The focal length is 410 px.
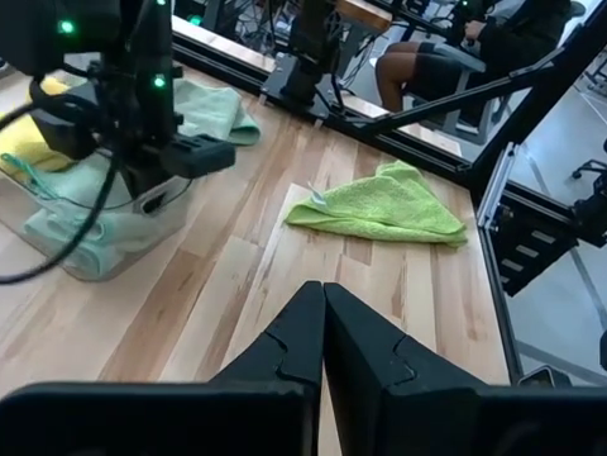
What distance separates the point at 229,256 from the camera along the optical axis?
452mm

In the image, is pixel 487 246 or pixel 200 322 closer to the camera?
pixel 200 322

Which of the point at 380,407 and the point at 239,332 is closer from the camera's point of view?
the point at 380,407

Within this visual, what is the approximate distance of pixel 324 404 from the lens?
0.370 meters

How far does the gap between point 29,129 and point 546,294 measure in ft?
8.392

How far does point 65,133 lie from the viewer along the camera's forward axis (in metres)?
0.330

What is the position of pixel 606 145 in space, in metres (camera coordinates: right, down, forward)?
(2.651, -0.725, 3.639)

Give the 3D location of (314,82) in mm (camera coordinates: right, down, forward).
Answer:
(18, -252, 716)

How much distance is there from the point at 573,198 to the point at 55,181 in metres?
3.617

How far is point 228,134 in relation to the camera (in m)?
0.592

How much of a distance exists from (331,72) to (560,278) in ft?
7.842

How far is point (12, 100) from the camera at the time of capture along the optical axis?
49.5cm

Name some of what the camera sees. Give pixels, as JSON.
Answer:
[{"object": "yellow cloth", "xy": [10, 133]}]

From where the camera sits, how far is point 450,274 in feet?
1.880

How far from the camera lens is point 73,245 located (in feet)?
1.126

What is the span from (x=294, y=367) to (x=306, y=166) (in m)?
0.585

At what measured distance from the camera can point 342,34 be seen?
67.7 centimetres

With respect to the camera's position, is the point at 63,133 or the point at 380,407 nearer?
the point at 380,407
